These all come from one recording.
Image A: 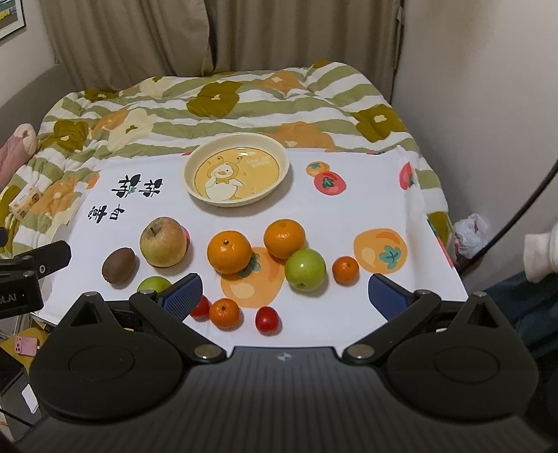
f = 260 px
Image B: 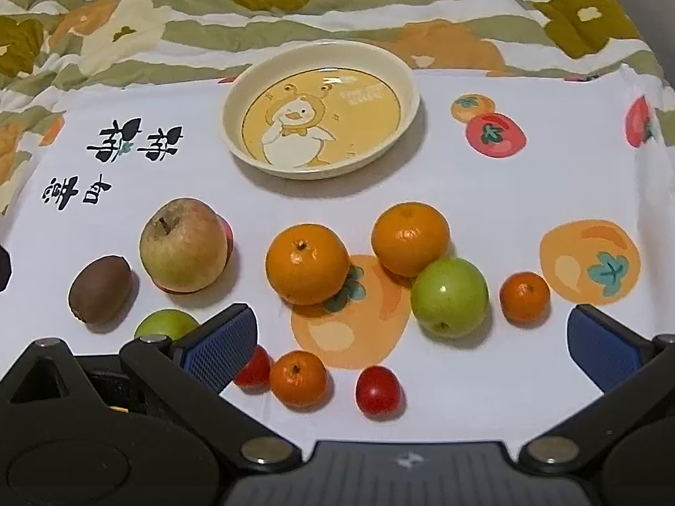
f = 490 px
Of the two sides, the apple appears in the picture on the left.
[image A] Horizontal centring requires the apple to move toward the right.
